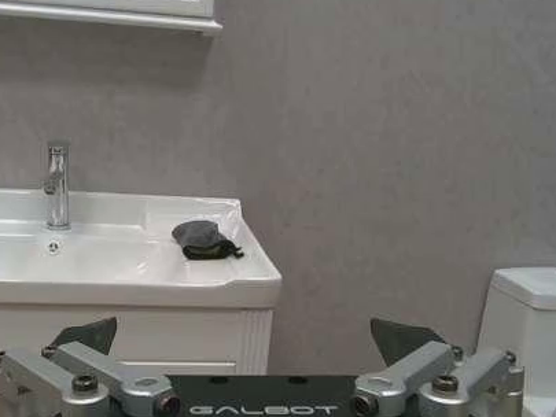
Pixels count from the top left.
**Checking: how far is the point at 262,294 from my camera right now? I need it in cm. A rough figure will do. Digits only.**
83

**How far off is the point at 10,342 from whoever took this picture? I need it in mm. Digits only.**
750

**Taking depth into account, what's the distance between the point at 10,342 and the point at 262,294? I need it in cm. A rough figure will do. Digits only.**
38

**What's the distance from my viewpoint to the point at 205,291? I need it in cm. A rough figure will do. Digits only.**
80

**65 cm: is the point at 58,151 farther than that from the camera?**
yes

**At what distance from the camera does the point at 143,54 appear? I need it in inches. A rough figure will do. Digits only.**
44

